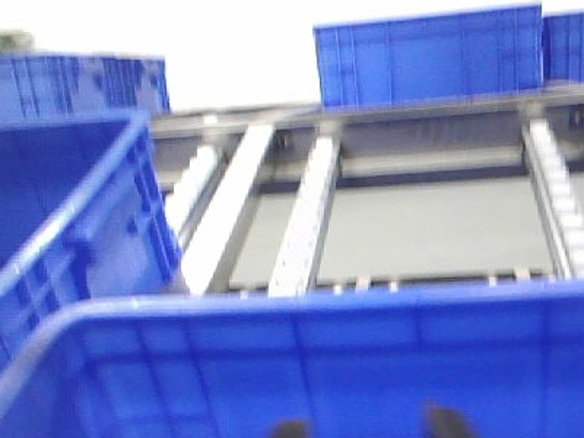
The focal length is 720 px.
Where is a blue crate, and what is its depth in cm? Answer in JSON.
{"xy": [465, 54], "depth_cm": 139.1}
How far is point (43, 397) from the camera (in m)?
0.391
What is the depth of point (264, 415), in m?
0.447
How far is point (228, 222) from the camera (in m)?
0.830
